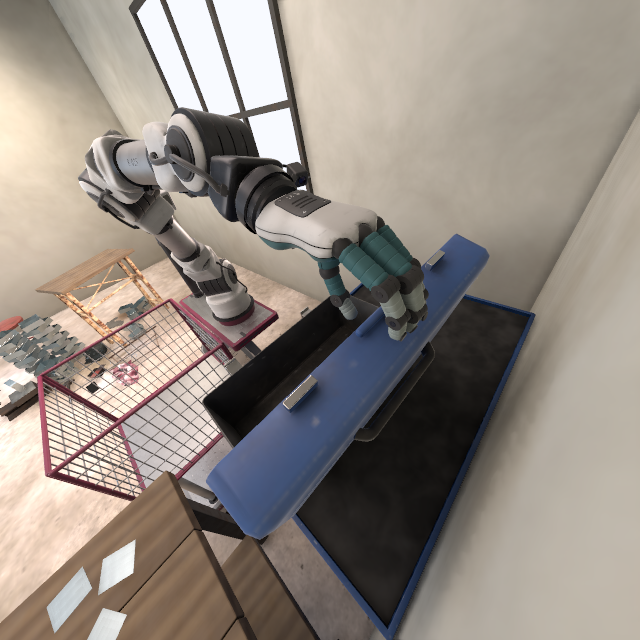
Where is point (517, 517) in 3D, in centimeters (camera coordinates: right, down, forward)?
(9.8, 9.8, 11.9)

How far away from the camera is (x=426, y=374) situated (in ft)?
1.786

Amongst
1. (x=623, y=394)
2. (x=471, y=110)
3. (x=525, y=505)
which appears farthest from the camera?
(x=471, y=110)

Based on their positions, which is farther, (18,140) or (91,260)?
(18,140)

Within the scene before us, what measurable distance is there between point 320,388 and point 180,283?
3547 mm

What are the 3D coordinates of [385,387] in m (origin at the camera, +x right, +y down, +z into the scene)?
(0.058, 0.059, 0.212)

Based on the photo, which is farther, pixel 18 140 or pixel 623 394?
pixel 18 140

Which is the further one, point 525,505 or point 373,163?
point 373,163

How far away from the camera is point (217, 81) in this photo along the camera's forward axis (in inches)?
60.57

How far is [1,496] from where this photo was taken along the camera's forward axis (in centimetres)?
153.0

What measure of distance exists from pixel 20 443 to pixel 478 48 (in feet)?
11.214

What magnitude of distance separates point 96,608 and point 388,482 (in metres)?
0.646

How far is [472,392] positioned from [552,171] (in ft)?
2.793

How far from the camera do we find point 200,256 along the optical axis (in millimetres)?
728

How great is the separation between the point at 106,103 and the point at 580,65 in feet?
14.325

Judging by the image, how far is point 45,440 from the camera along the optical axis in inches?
26.90

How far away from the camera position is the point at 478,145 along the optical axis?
0.890 metres

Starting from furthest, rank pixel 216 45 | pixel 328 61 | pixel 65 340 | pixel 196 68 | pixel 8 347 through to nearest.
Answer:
pixel 65 340 → pixel 8 347 → pixel 196 68 → pixel 216 45 → pixel 328 61

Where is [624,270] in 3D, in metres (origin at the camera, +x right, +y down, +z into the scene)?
(0.181, -0.029, 0.143)

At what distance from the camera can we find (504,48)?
2.362ft

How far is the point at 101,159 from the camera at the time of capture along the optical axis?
0.353m

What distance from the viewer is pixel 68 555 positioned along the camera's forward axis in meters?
1.237

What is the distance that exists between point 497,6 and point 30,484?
10.455 ft
